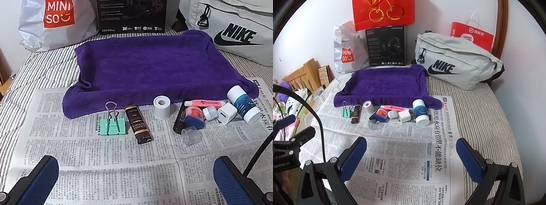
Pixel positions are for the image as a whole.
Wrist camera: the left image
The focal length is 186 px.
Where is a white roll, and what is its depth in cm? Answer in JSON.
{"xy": [162, 107], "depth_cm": 30.3}
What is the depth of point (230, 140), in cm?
28.4
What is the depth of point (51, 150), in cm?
27.6
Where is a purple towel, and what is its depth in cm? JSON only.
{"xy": [154, 63], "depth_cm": 43.3}
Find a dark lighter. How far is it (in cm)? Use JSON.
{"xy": [138, 124], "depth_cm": 30.4}
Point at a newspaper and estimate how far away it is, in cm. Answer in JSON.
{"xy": [109, 197], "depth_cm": 22.2}
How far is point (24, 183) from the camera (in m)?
0.072
